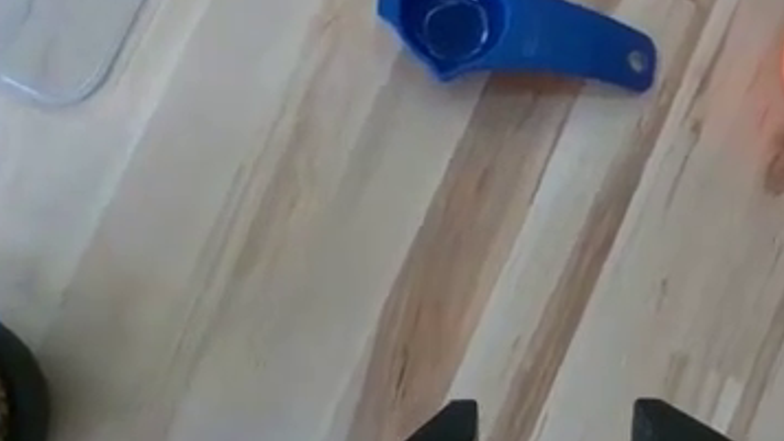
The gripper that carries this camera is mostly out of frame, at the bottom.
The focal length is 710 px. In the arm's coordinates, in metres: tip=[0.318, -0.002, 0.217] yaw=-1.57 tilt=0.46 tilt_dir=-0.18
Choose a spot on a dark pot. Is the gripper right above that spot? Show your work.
Dark pot: pixel (27, 406)
Spot straight below the gripper: (480, 402)
Gap right in the picture ≈ -0.181 m
Gap up in the picture ≈ 0.000 m
Picture right, in the arm's axes = (cos(yaw), sin(yaw)) = (cos(-1.57), sin(-1.57)) = (0.001, -1.000)
Picture up, in the arm's axes = (-sin(yaw), cos(yaw)) = (1.000, 0.001)
Move = gap right * picture right + gap up * picture up = -0.181 * (0.001, -1.000) + 0.000 * (1.000, 0.001) = (0.000, 0.181) m
Target = tip + move = (0.318, -0.002) + (0.000, 0.181) = (0.318, 0.179) m
Distance to move = sqrt(0.000^2 + 0.181^2) = 0.181 m
Lined up (within 0.02 m)? 0.181 >= 0.02, so no
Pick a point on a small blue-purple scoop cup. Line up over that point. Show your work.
Small blue-purple scoop cup: pixel (506, 31)
Spot straight below the gripper: (480, 402)
Gap right in the picture ≈ 0.011 m
Gap up in the picture ≈ 0.169 m
Picture right, in the arm's axes = (cos(yaw), sin(yaw)) = (cos(-1.57), sin(-1.57)) = (0.001, -1.000)
Picture up, in the arm's axes = (-sin(yaw), cos(yaw)) = (1.000, 0.001)
Move = gap right * picture right + gap up * picture up = 0.011 * (0.001, -1.000) + 0.169 * (1.000, 0.001) = (0.169, -0.011) m
Target = tip + move = (0.318, -0.002) + (0.169, -0.011) = (0.487, -0.013) m
Distance to move = sqrt(0.169^2 + (-0.011)^2) = 0.169 m
Lined up before moving (within 0.02 m)? 0.169 >= 0.02, so no
